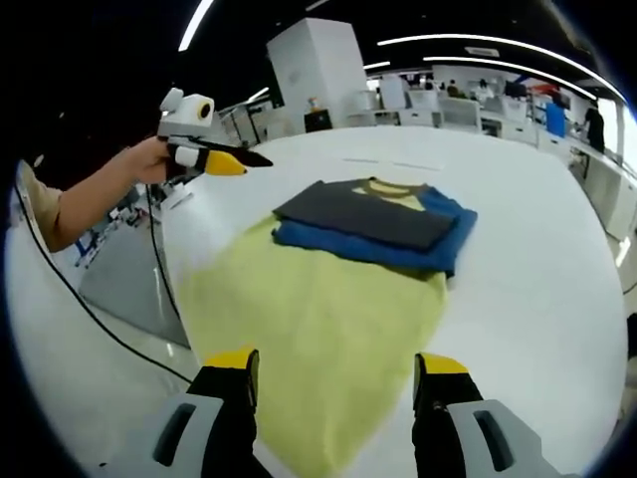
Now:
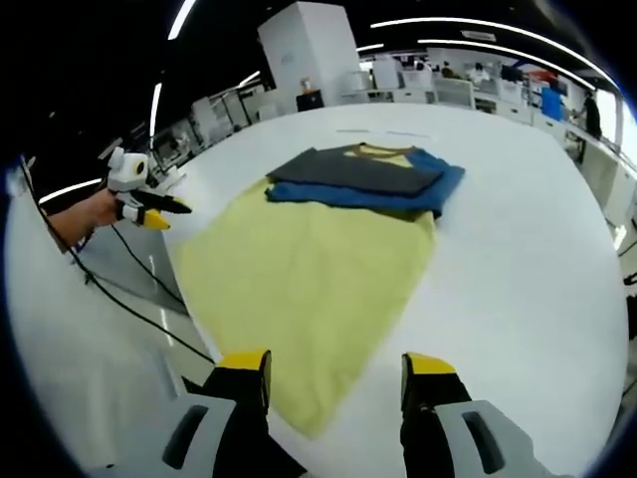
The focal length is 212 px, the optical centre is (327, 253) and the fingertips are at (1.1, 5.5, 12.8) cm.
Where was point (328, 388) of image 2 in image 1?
[337, 446]
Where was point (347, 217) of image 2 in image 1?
[357, 273]
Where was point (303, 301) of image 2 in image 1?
[311, 364]
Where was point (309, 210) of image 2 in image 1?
[317, 260]
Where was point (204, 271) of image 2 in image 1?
[210, 317]
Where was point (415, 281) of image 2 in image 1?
[424, 344]
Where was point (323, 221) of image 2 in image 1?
[332, 275]
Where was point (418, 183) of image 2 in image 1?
[431, 234]
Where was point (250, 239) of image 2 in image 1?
[256, 288]
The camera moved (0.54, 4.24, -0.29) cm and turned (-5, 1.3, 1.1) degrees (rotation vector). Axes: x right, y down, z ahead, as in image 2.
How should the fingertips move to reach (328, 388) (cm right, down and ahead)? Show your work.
In image 1: (337, 446)
Lens distortion: too large to triangulate
Depth by eye ≈ 11.9 cm
Right of the camera ≈ 0.0 cm
Down from the camera ≈ 8.9 cm
Offset = (right, down, depth) - fingertips = (0.0, 8.9, 11.9) - (1.1, 5.5, 12.8) = (-1.1, 3.4, -0.9) cm
Would the fingertips close on that exact spot? no
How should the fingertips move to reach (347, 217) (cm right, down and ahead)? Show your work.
In image 1: (357, 273)
Lens distortion: small
Without the rotation = (357, 273) rotated by (5, -1.3, -1.1) degrees = (352, 254)
Shift in y = 254 - 217 = 37 px
Pixels from centre = 254 - 253 = 1 px
Depth = (focal length × move down - pixels from centre × move ahead) / shift = (212 × 4.24 - 1 × (-0.29)) / 37 = (898.88 - (-0.29)) / 37 = 899.17 / 37 = 24.3 cm
Right of the camera = (x - centre x) × depth / focal length = (347 - 327) × 24.3 / 212 = 2.3 cm
Down from the camera = (y - centre y) × depth / focal length = (217 - 253) × 24.3 / 212 = -4.1 cm
Offset = (right, down, depth) - fingertips = (2.3, -4.1, 24.3) - (1.1, 5.5, 12.8) = (1.2, -9.6, 11.5) cm
Would the fingertips close on that exact spot? no
